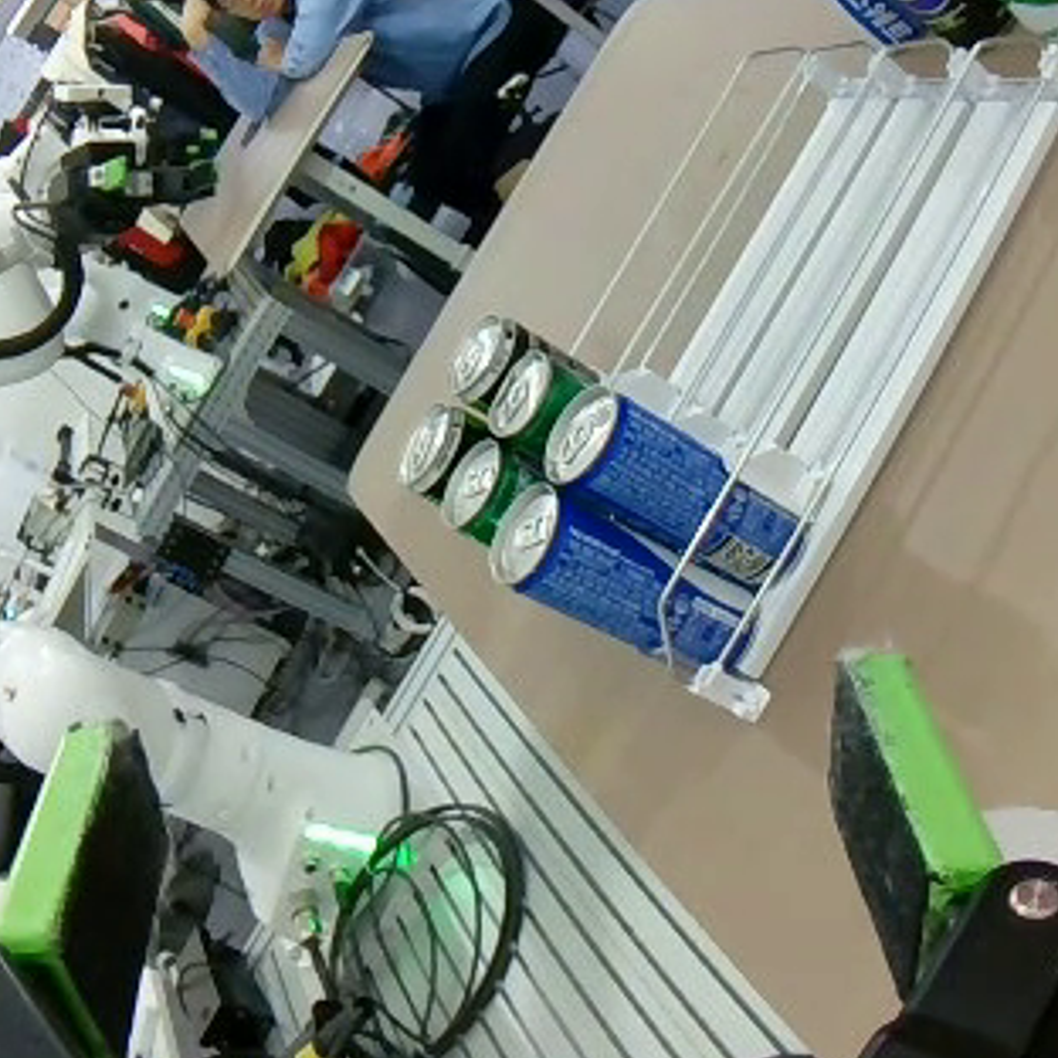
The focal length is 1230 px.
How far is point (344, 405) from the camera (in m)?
3.346
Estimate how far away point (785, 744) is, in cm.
57.1
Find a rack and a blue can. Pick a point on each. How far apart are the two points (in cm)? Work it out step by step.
Rack: pixel (795, 334), depth ~ 71.8 cm
Blue can: pixel (615, 452), depth ~ 55.9 cm
Offset across the image ~ 12.6 cm
Depth offset = 71.8 - 55.9 = 15.9 cm
Distance = sqrt(offset across the image**2 + depth offset**2) = sqrt(12.6**2 + 15.9**2) = 20.3 cm
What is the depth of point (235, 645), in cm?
352.6
